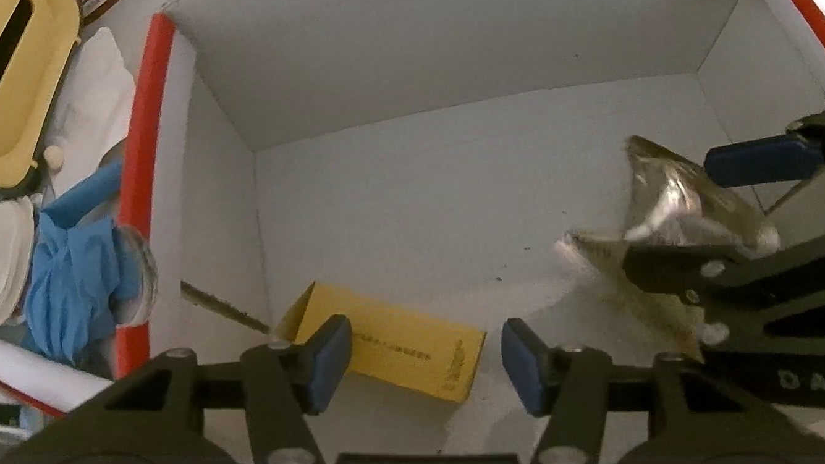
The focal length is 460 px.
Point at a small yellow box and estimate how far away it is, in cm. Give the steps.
Position in the image: (409, 349)
Edges: (367, 375), (389, 304)
Apparent span = sqrt((389 - 367)^2 + (375 - 304)^2) = 74 px
Physical span ≈ 2.7 cm
Depth = focal length * physical span / apparent span = 460 * 2.7 / 74 = 16.8 cm
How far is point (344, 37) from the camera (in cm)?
18.1
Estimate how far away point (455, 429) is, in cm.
18.2
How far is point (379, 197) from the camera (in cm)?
22.2
